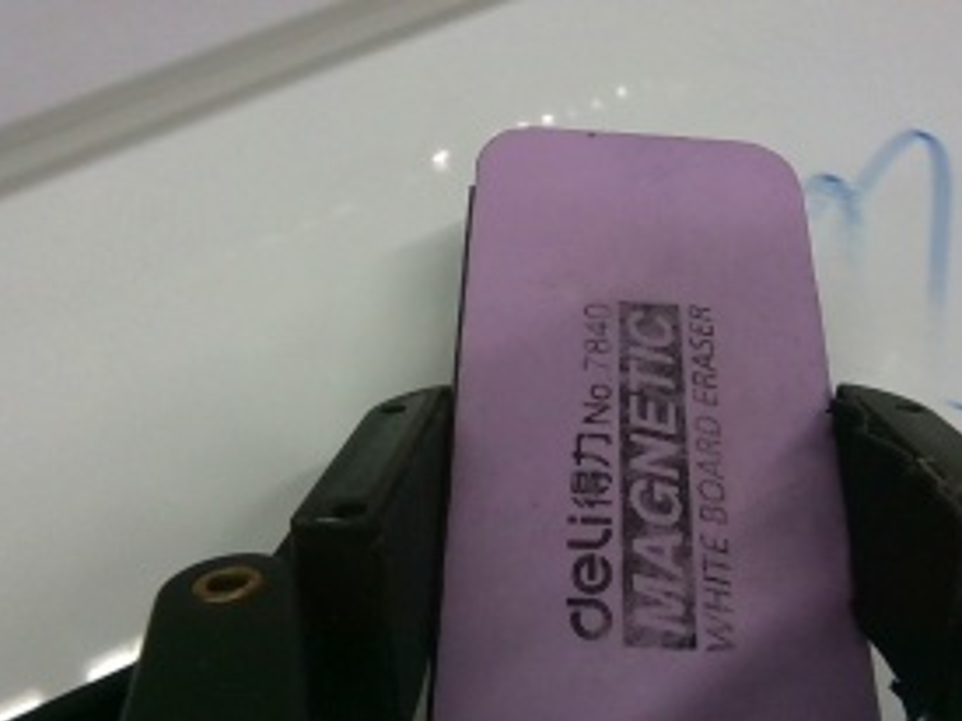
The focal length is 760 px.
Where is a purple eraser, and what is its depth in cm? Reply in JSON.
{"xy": [655, 708], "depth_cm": 7.6}
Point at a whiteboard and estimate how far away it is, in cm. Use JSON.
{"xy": [120, 344], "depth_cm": 13.6}
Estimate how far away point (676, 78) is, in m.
0.166
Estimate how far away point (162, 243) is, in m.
0.146
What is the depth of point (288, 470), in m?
0.127
